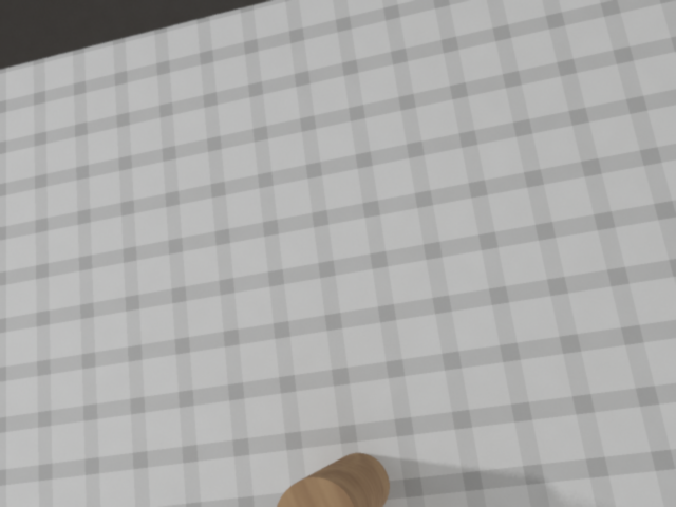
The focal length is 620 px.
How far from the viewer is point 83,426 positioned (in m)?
0.28

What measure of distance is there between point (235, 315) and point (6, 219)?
133mm

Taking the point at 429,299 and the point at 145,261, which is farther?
the point at 145,261

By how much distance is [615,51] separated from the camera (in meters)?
0.26

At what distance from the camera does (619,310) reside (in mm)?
242

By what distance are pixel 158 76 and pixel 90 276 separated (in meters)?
0.10

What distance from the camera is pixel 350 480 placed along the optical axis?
0.633 feet

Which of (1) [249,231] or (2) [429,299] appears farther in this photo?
(1) [249,231]

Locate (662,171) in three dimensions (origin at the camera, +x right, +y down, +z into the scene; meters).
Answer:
(0.131, -0.033, 0.250)

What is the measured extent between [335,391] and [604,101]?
0.17 metres

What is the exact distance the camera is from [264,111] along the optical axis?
0.960 feet

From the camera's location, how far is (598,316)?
0.797 feet

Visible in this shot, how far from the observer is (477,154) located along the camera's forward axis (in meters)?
0.27

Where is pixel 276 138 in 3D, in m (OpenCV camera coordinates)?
(-0.029, -0.054, 0.288)

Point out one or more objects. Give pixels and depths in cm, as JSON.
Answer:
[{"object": "cylinder", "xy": [341, 485], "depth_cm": 18.1}]

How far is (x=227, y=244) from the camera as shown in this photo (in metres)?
0.28

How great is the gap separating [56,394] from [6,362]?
0.104ft

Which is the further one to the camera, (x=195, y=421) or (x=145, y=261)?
(x=145, y=261)
